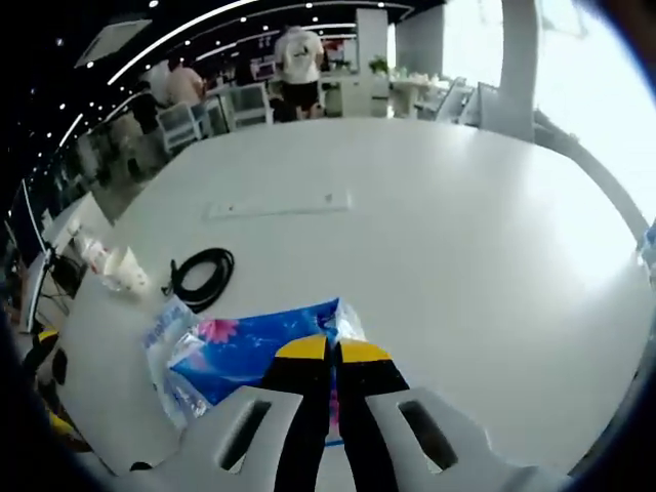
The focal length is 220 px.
Relative to the camera, the long white strip located at (279, 205) sits at a depth of 15.4 inches.
The distance between the lens and the white table located at (451, 236) is 12.2 inches.
From the lens, the spot at pixel (445, 332) is about 8.3 inches away.
The blue flowered packet located at (251, 354) is at a depth of 5.1 inches.
Of the spot at pixel (498, 194) and the spot at pixel (291, 154), the camera is farther from the spot at pixel (291, 154).
Looking through the camera, the spot at pixel (345, 179) is about 17.2 inches away.
The estimated depth of the spot at pixel (207, 152) from the camera is 26.8 inches.
Going straight from the white table located at (451, 236) to the long white strip located at (279, 205) covers 12.0 inches.
